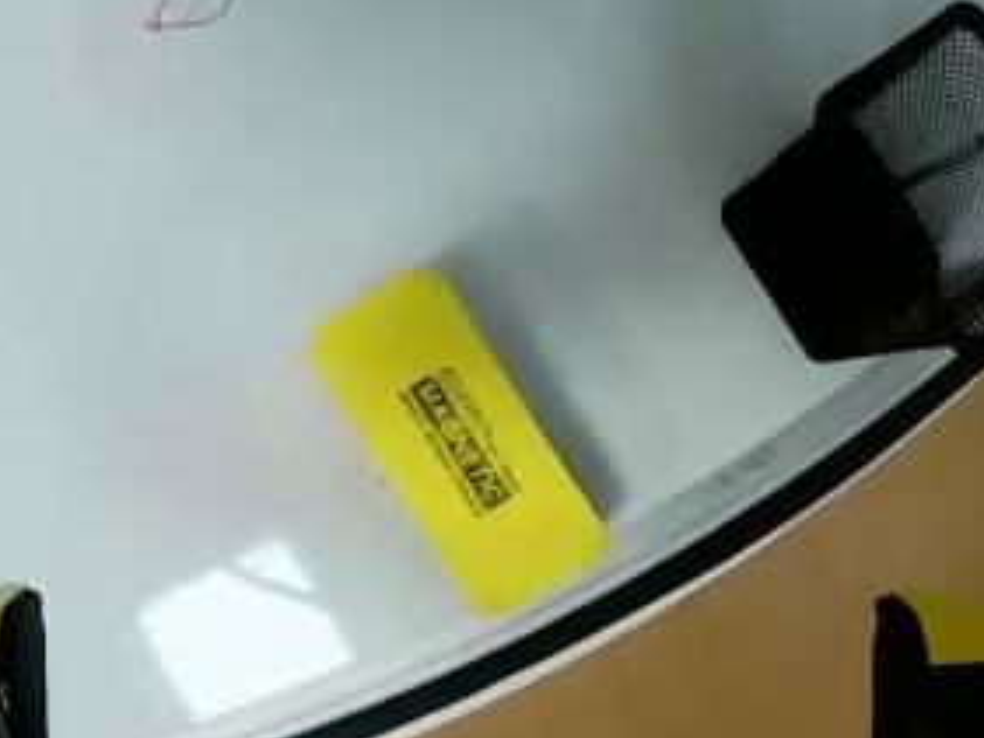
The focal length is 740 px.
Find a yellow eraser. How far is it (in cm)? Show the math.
Pixel: (407, 358)
Edge pixels: (363, 294), (551, 589)
Span in pixels = sqrt((551 - 363)^2 + (589 - 294)^2) = 350 px
Physical span ≈ 11.0 cm
Distance from the camera = focal length * physical span / span in pixels = 740 * 11.0 / 350 = 23.3 cm
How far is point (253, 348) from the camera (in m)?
0.26
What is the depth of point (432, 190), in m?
0.26
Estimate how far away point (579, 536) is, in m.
0.21
